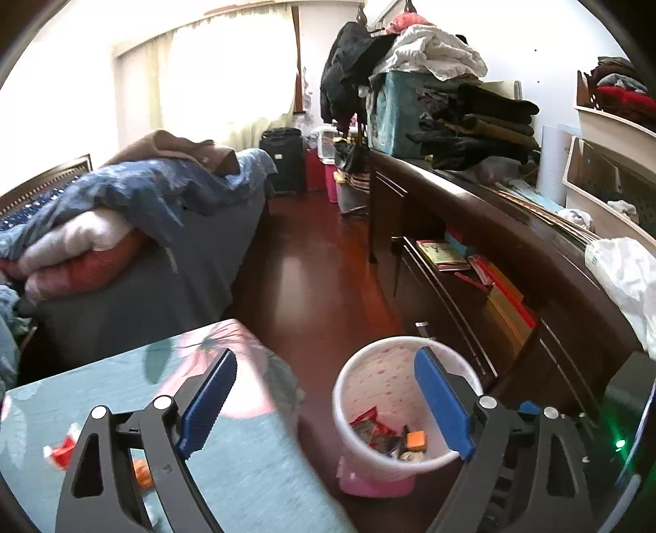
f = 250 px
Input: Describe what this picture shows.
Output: A cluttered bedroom with a bed piled with bedding, a dark wooden cabinet stacked with clothes, a light-colored bin holding some wrappers, and a flowered teal surface in front, with two blue-padded gripper jaws in the foreground.
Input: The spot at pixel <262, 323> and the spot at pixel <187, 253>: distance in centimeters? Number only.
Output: 52.0
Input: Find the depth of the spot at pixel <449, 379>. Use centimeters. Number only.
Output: 8.6
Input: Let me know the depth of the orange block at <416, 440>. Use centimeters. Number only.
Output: 40.8
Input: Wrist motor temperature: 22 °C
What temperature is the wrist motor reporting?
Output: The wrist motor is reporting 22 °C.
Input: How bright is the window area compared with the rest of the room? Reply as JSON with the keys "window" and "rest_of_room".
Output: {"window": "very bright, washed out", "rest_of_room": "darker"}
